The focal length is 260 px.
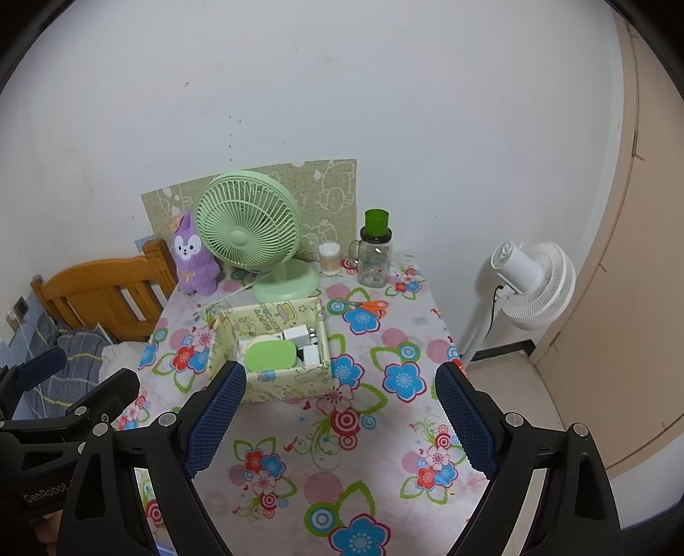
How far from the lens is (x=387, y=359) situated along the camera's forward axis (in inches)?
19.39

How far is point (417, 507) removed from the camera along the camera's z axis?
28.0 centimetres

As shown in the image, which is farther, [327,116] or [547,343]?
[547,343]

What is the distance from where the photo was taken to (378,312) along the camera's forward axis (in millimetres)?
587

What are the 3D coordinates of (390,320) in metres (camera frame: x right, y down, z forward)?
(0.110, 0.060, 0.568)

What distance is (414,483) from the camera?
30.9 cm

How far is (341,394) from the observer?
43.9 centimetres

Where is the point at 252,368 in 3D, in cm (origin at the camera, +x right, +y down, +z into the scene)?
(-14.6, 12.7, 41.2)

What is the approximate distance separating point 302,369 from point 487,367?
1271mm

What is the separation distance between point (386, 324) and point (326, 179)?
375 mm

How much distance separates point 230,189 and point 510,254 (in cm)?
69.5

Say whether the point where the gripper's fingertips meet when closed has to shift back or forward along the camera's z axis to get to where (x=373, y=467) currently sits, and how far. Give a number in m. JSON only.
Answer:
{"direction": "forward", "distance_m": 0.207}

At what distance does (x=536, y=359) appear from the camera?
1.159 metres

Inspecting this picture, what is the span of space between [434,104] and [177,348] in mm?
840

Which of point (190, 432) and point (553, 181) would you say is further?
point (553, 181)

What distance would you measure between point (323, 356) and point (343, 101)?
1.760 ft

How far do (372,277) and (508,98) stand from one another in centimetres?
63.6

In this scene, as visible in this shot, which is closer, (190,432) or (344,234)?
(190,432)

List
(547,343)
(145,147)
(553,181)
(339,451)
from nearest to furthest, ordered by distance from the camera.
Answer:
(339,451) → (145,147) → (553,181) → (547,343)

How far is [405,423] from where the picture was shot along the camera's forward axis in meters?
0.390

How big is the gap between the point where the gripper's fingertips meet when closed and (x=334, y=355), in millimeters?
385

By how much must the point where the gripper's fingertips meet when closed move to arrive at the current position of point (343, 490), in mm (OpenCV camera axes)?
(4, 257, 181)

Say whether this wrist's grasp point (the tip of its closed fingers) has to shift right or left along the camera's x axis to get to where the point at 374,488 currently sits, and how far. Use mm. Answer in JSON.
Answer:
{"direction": "right", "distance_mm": 50}

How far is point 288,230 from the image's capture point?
459 millimetres

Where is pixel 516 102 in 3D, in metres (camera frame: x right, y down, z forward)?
(0.483, -0.520, 0.454)

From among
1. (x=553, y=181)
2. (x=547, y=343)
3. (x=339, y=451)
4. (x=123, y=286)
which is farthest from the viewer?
(x=547, y=343)

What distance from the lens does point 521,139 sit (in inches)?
20.80
